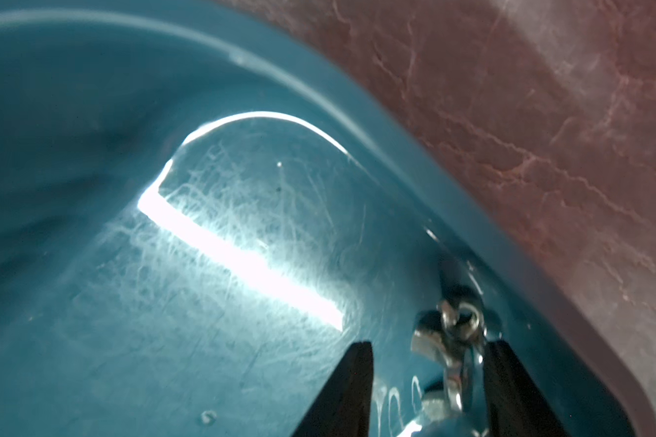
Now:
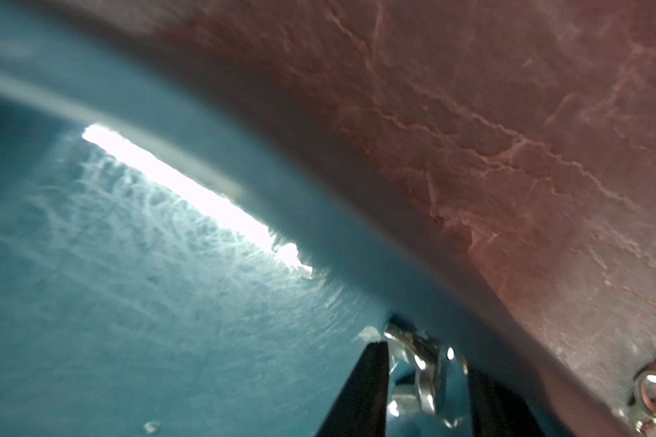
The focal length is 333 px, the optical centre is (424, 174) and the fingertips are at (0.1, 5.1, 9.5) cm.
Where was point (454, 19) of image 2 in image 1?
[470, 60]
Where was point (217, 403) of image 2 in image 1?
[264, 397]
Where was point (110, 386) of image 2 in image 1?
[180, 370]
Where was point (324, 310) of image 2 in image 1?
[363, 308]
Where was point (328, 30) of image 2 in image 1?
[374, 71]
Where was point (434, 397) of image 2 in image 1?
[461, 401]
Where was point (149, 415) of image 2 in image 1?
[207, 404]
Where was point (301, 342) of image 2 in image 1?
[341, 340]
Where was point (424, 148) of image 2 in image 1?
[448, 163]
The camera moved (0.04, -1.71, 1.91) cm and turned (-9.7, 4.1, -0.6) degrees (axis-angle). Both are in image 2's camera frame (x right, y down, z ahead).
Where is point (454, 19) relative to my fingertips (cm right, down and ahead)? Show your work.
Match in image 1: (470, 60)
Lens distortion: small
Without the rotation = (470, 60) rotated by (9.7, -4.1, 0.6) degrees = (450, -6)
Shift in y = -6 − 19 = -25 px
Pixels from centre = -6 − 174 = -180 px
Depth = (focal length × move down − pixels from centre × move ahead) / shift = (333 × (-1.71) − (-180) × 1.91) / (-25) = (-569.43 − (-343.8)) / (-25) = -225.63 / (-25) = 9.0 cm
Right of the camera ≈ 0.8 cm
Down from the camera ≈ -3.9 cm
From the fingertips = (right, down, depth) − fingertips = (0.8, -3.9, 9.0) − (0.1, 5.1, 9.5) = (0.7, -9.0, -0.5) cm
Between the fingers? no
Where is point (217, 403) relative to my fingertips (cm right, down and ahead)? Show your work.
Match in image 1: (264, 397)
Lens distortion: small
Without the rotation = (264, 397) rotated by (9.7, -4.1, 0.6) degrees = (248, 328)
Shift in y = 328 − 403 = -75 px
Pixels from centre = 328 − 174 = 154 px
Depth = (focal length × move down − pixels from centre × move ahead) / shift = (333 × (-1.71) − 154 × 1.91) / (-75) = (-569.43 − 294.14) / (-75) = -863.57 / (-75) = 11.5 cm
Right of the camera ≈ -7.2 cm
Down from the camera ≈ 7.4 cm
From the fingertips = (right, down, depth) − fingertips = (-7.2, 7.4, 11.5) − (0.1, 5.1, 9.5) = (-7.3, 2.3, 2.0) cm
Between the fingers? no
